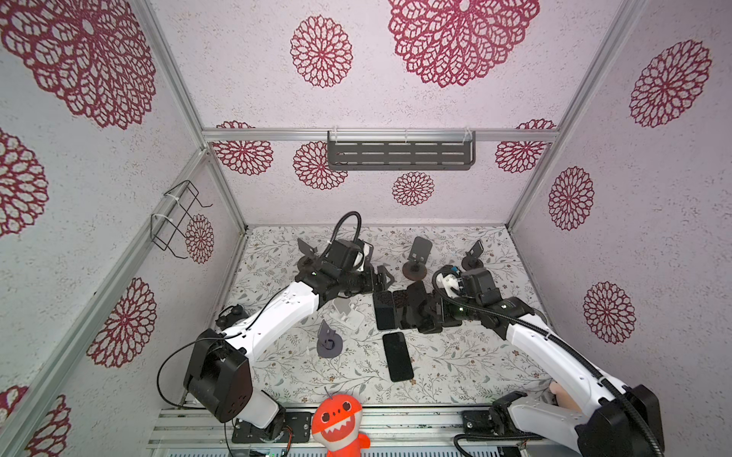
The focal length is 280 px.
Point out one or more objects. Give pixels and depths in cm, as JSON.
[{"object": "black stand", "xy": [477, 248], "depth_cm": 103.5}, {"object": "grey round stand front", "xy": [329, 343], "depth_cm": 84.9}, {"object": "red shark plush toy", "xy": [337, 416], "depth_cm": 69.5}]
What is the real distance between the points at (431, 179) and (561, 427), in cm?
86.2
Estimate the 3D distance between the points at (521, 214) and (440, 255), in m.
0.409
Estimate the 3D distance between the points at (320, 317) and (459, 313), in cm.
47.8
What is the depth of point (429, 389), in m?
0.822
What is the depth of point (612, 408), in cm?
40.1
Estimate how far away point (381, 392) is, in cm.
81.6
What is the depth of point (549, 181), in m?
1.045
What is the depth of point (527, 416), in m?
0.599
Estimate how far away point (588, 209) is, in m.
0.865
